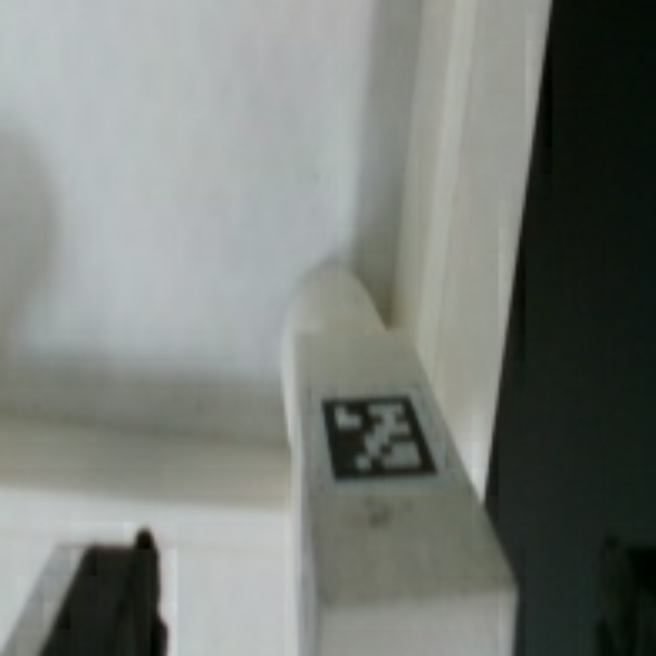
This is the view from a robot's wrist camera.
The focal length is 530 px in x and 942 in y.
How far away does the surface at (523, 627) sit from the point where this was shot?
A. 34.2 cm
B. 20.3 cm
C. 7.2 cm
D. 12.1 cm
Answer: B
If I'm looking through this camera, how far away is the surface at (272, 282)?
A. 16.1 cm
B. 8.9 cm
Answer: A
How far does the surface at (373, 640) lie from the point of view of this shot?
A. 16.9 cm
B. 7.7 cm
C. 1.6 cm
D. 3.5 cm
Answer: B
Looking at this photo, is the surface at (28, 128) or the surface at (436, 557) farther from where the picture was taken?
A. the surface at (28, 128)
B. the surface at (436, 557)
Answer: A
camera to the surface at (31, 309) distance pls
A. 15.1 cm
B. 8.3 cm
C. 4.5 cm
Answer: A
